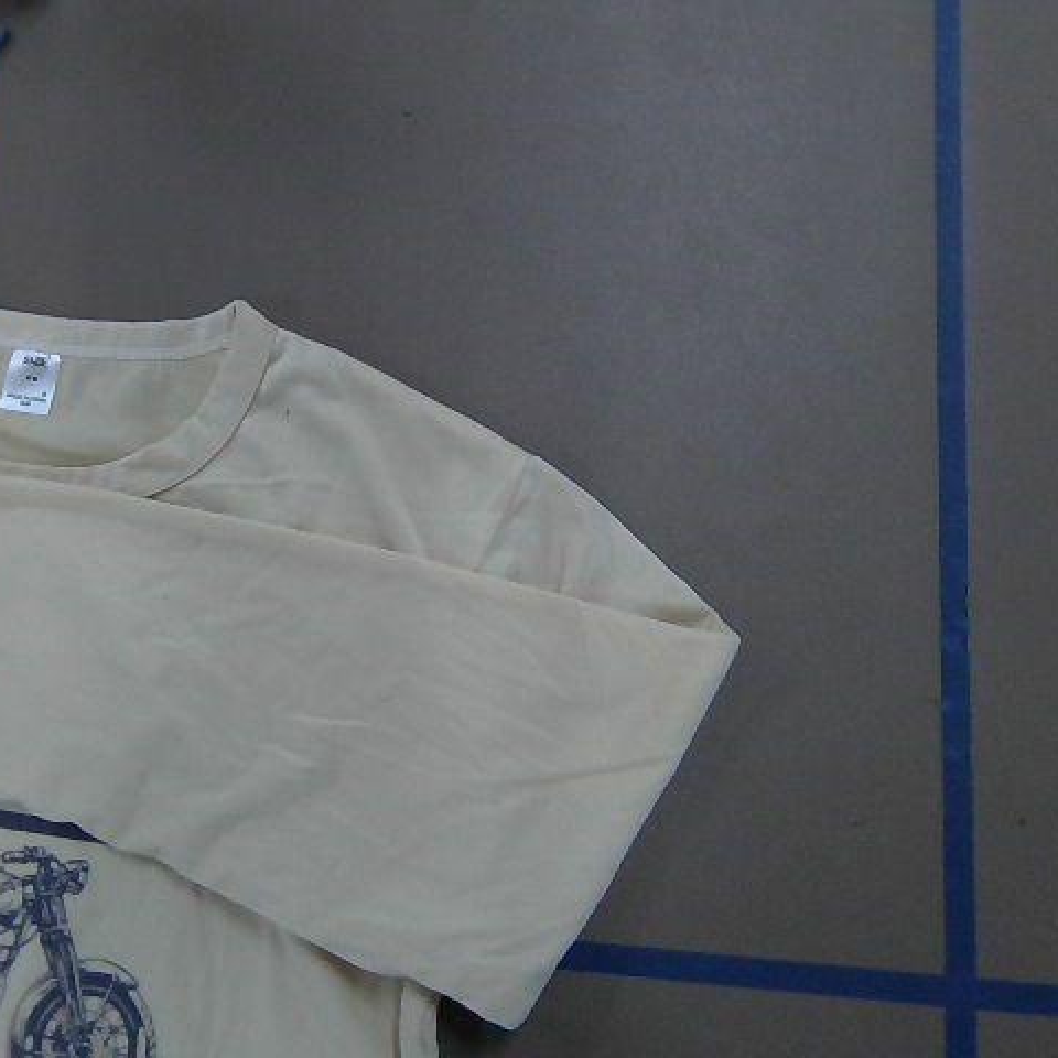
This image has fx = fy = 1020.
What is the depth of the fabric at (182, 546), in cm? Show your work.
Actual size ≈ 20.7 cm
Edges: (48, 831), (285, 331)
Size in the image = √((285 - 48)² + (831 - 331)²) = 553 px
Distance = focal length · actual size / size in the image = 1020 · 20.7 / 553 = 38.2 cm
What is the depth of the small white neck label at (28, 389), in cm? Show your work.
Actual size ≈ 2.5 cm
Edges: (23, 411), (37, 351)
Size in the image = √((37 - 23)² + (411 - 351)²) = 62 px
Distance = focal length · actual size / size in the image = 1020 · 2.5 / 62 = 41.1 cm
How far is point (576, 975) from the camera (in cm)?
34.9
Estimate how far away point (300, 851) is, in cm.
35.8
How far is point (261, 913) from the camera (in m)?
0.350
